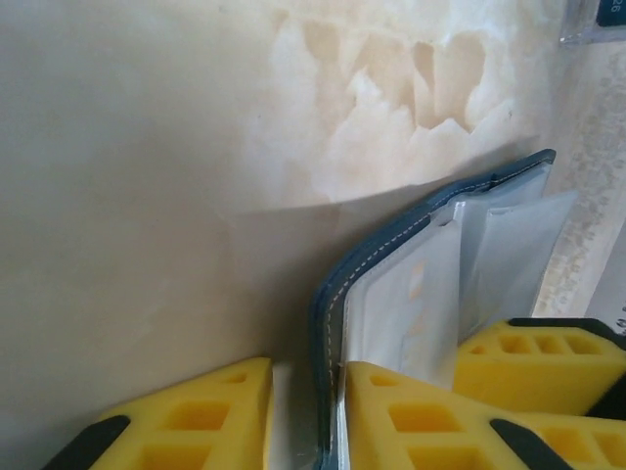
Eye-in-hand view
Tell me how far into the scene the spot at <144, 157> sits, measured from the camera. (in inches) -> It's about 2.3 inches away.
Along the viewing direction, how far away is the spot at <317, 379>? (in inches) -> Maybe 3.6 inches.
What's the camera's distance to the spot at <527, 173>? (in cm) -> The spot at <527, 173> sits about 15.0 centimetres away.
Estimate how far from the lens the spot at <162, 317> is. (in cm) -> Estimated at 6.9 centimetres.
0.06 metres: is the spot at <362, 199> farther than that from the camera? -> Yes
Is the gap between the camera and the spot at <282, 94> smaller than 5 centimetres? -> No
